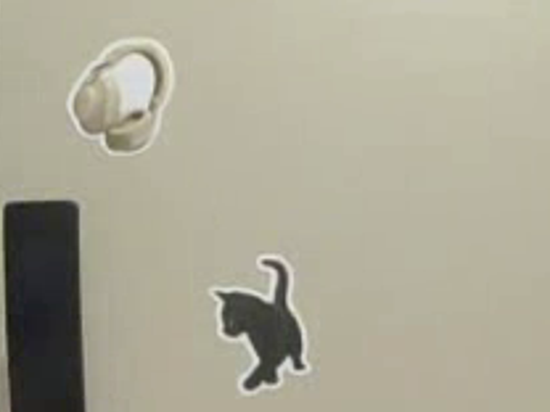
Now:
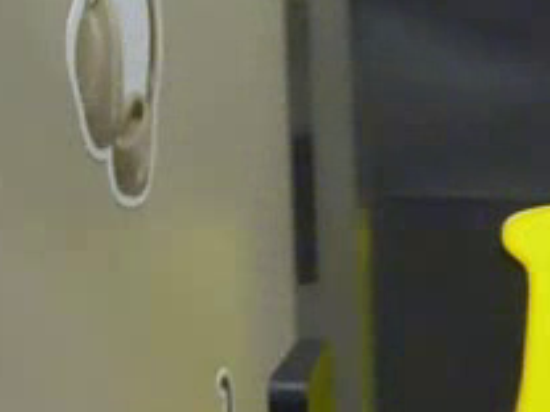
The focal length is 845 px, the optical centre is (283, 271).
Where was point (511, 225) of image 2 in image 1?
out of view
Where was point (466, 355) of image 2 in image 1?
hidden
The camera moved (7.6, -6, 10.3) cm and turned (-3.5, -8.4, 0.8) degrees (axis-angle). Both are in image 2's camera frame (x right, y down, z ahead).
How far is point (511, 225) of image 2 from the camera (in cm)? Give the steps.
Same point in image 1: out of view, so can't triangulate
Depth: about 52.8 cm
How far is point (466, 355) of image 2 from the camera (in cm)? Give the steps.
Same point in image 1: hidden, so can't triangulate
Depth: about 55.0 cm
